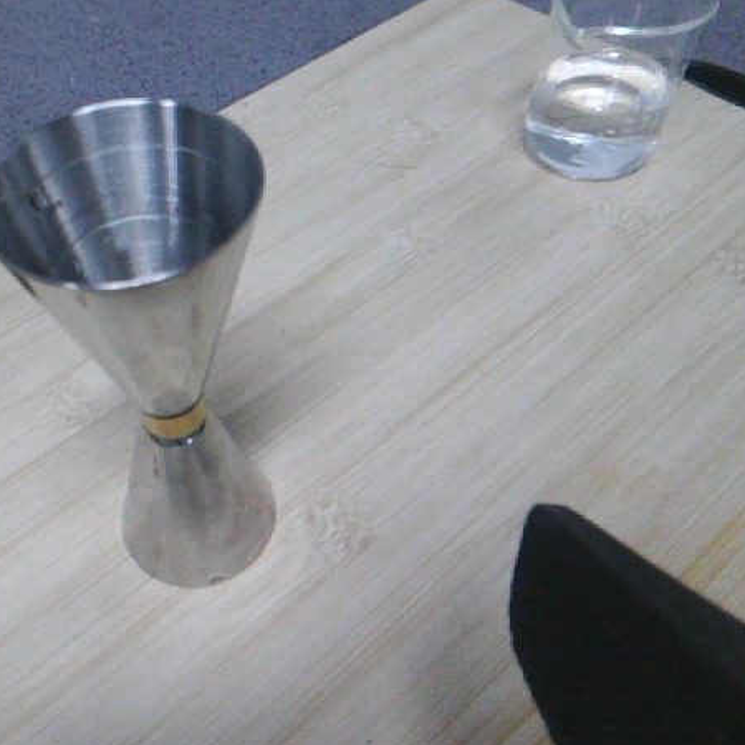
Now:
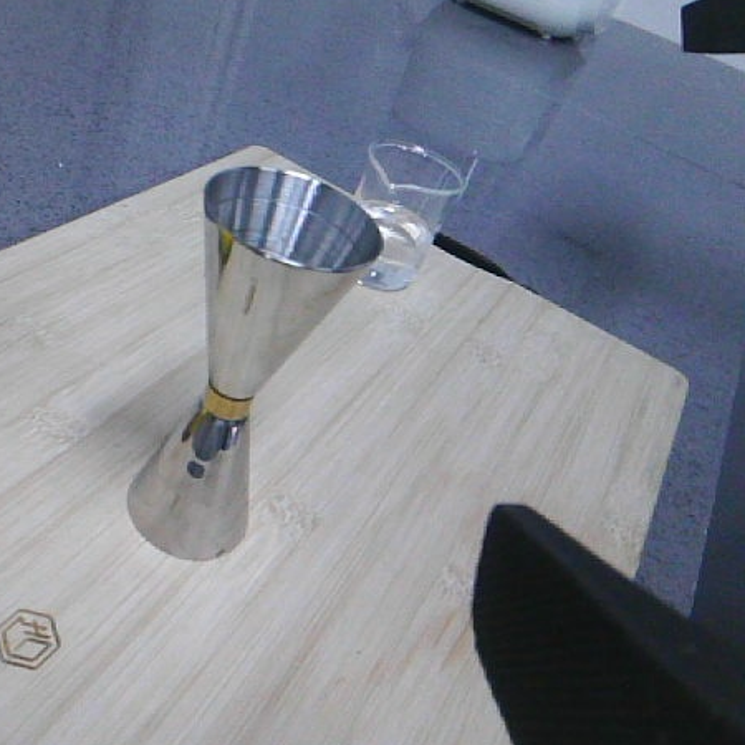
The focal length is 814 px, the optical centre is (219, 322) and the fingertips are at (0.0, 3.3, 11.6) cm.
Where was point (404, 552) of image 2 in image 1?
[492, 595]
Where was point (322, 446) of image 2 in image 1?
[413, 428]
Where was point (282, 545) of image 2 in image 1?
[307, 573]
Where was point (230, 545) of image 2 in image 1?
[231, 571]
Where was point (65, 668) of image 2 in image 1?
out of view
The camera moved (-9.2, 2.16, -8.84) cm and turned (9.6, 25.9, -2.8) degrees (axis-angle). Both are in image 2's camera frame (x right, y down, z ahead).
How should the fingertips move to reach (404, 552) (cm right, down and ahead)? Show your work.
Match in image 1: (492, 595)
Lens distortion: small
With the camera's turn undone = (492, 595) rotated by (-9.6, -25.9, 2.8) degrees = (101, 748)
Shift in x = 101 - 404 = -303 px
Pixels from centre = 101 - 219 = -118 px
Depth = (focal length * move right - pixels from centre * move ahead) / shift = (814 * (-9.2) - (-118) * (-8.84)) / (-303) = (-7488.8 - 1043.12) / (-303) = -8531.92 / (-303) = 28.2 cm
Right of the camera = (x - centre x) * depth / focal length = (404 - 219) * 28.2 / 814 = 6.4 cm
Down from the camera = (y - centre y) * depth / focal length = (552 - 322) * 28.2 / 814 = 8.0 cm
Offset = (right, down, depth) - fingertips = (6.4, 8.0, 28.2) - (0.0, 3.3, 11.6) = (6.4, 4.7, 16.6) cm
Between the fingers? no
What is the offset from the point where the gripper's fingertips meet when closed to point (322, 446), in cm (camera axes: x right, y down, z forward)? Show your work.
Match in image 1: (413, 428)
Lens distortion: small
With the camera's turn undone = (413, 428) rotated by (-9.6, -25.9, 2.8) degrees = (29, 574)
Shift in x = 29 - 322 = -293 px
Pixels from centre = 29 - 219 = -190 px
Depth = (focal length * move right - pixels from centre * move ahead) / shift = (814 * (-9.2) - (-190) * (-8.84)) / (-293) = (-7488.8 - 1679.6) / (-293) = -9168.4 / (-293) = 31.3 cm
Right of the camera = (x - centre x) * depth / focal length = (322 - 219) * 31.3 / 814 = 4.0 cm
Down from the camera = (y - centre y) * depth / focal length = (446 - 322) * 31.3 / 814 = 4.8 cm
Offset = (right, down, depth) - fingertips = (4.0, 4.8, 31.3) - (0.0, 3.3, 11.6) = (4.0, 1.5, 19.7) cm
Between the fingers? no
